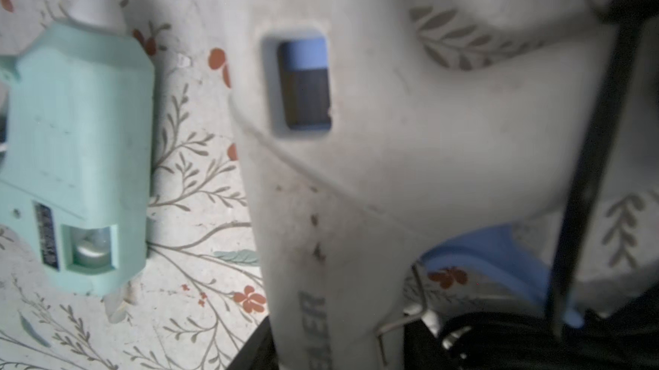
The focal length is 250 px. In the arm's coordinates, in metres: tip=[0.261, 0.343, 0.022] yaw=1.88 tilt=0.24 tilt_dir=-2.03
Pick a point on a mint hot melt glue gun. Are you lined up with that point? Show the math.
Mint hot melt glue gun: pixel (74, 153)
Going straight down, the gripper lands at: (352, 301)
Error right in the image ≈ -0.086 m
Error up in the image ≈ 0.061 m
Image right, in the arm's axes = (cos(yaw), sin(yaw)) = (cos(1.88), sin(1.88)) = (-0.304, 0.953)
Image up, in the arm's axes = (-sin(yaw), cos(yaw)) = (-0.953, -0.304)
Move = error right × image right + error up × image up = -0.086 × (-0.304, 0.953) + 0.061 × (-0.953, -0.304) = (-0.032, -0.101) m
Target = tip + move = (0.261, 0.343) + (-0.032, -0.101) = (0.229, 0.242) m
Distance to move = √((-0.032)² + (-0.101)²) = 0.106 m
Lined up (within 0.02 m)? 0.106 ≥ 0.02, so no
